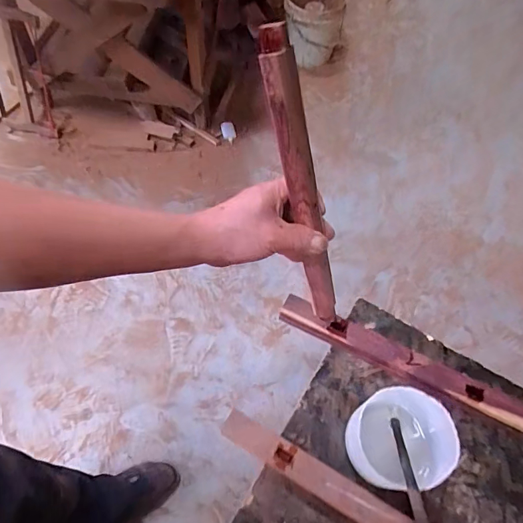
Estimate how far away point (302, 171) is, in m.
0.388
